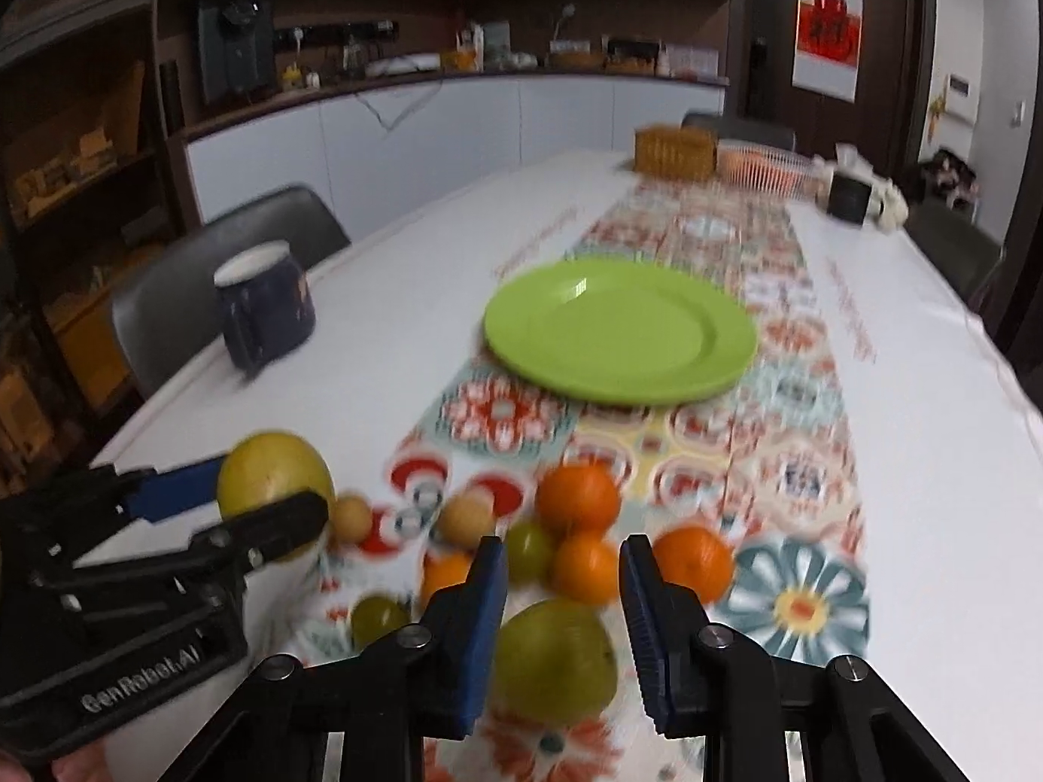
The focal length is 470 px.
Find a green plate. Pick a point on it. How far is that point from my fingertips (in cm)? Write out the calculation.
Where the fingertips would meet: at (567, 552), depth ≈ 12.9 cm
Green plate: at (616, 332), depth ≈ 37.2 cm
Forward = object depth - fingertip depth = 37.2 - 12.9 = 24.3 cm
Right of the fingertips ≈ 4.2 cm
Down from the fingertips ≈ -11.1 cm
Distance = sqrt(forward^2 + right^2 + down^2) = sqrt(24.3^2 + 4.2^2 + (-11.1)^2) = 27.0 cm
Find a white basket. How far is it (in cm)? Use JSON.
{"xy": [763, 168], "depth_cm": 77.9}
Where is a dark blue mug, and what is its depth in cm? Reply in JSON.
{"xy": [269, 318], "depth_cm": 32.8}
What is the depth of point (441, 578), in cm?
18.4
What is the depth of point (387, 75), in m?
1.039
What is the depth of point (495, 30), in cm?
169.4
